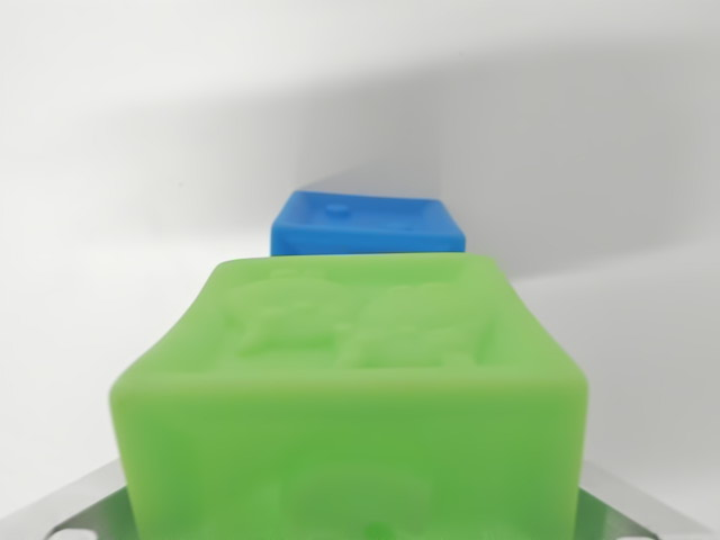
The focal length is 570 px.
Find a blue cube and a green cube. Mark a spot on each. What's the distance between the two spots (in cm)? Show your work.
Blue cube: at (318, 224), depth: about 16.0 cm
Green cube: at (356, 396), depth: about 7.0 cm
Offset in the image plane: about 3.1 cm
Depth offset = 16.0 - 7.0 = 9.0 cm
Distance = sqrt(offset in the image plane^2 + depth offset^2) = sqrt(3.1^2 + 9.0^2) = 9.5 cm
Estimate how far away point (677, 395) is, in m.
0.222
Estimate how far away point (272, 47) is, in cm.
18.9
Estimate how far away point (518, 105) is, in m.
0.193
